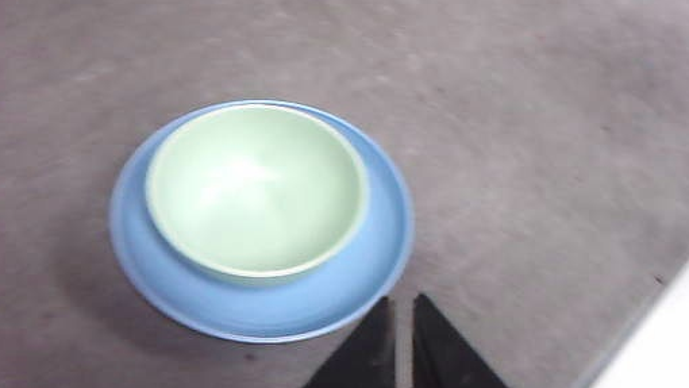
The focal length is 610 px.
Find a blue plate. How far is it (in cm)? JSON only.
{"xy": [320, 300], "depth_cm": 41.2}
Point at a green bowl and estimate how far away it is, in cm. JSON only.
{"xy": [257, 187], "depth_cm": 45.6}
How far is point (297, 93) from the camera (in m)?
0.532
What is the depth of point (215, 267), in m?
0.384
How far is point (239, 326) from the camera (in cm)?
38.8
